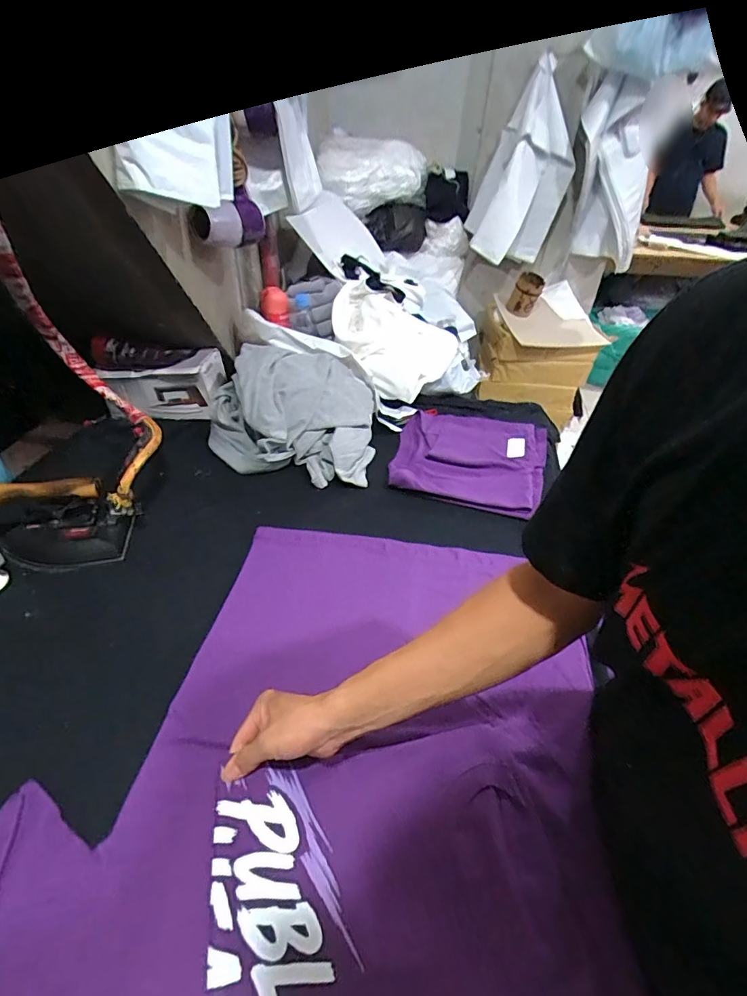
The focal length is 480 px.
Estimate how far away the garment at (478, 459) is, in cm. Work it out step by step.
Endpoints: (389, 463), (542, 493)
True size ≈ 31.3 cm
Apparent size = √((542 − 389)² + (493 − 463)²) = 156 px
Depth = focal length × true size / apparent size = 480 × 31.3 / 156 = 96.3 cm
